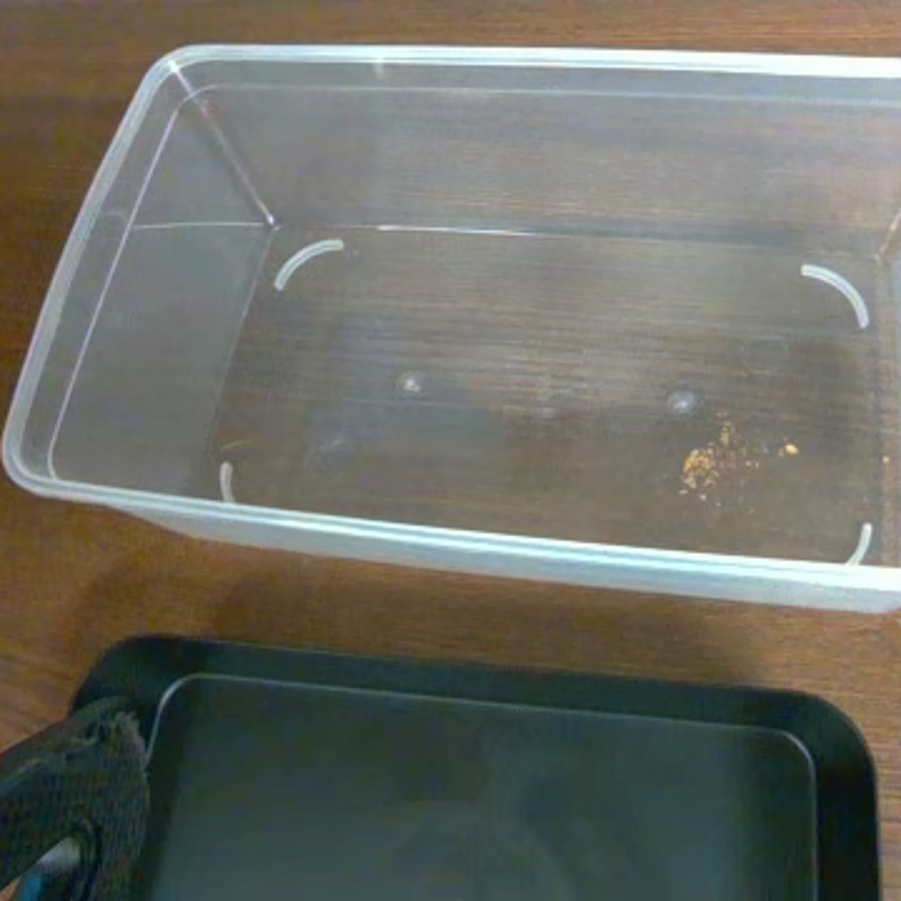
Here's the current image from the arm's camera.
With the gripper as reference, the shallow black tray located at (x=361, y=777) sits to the left.
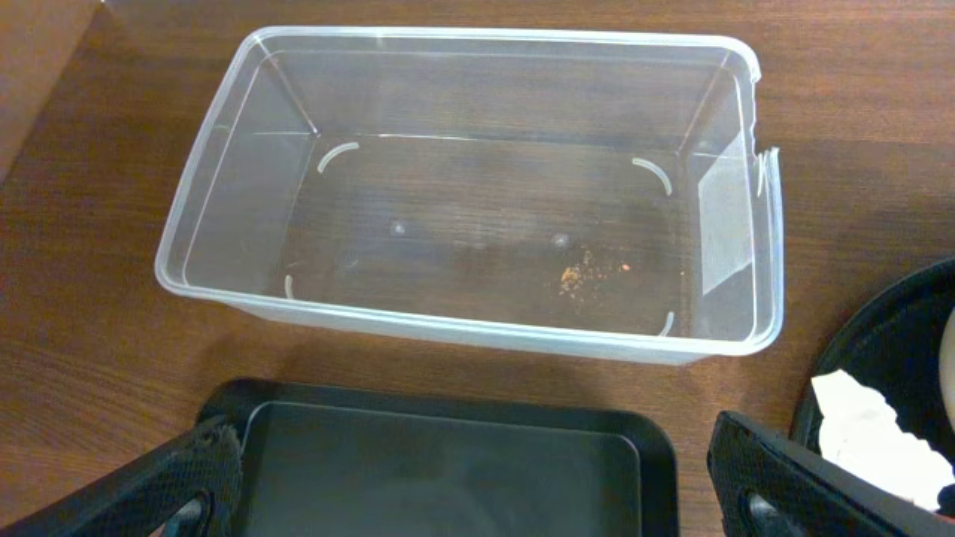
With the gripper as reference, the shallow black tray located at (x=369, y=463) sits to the left.
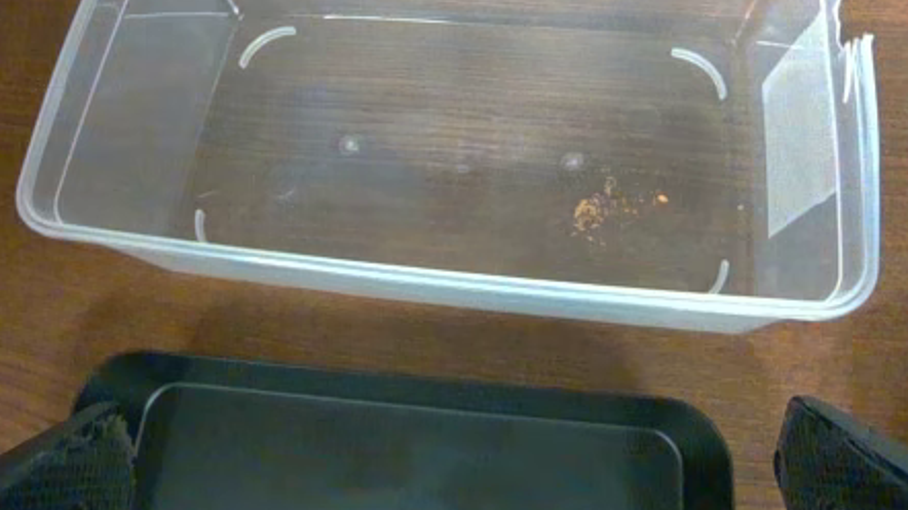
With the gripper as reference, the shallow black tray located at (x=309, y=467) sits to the left.
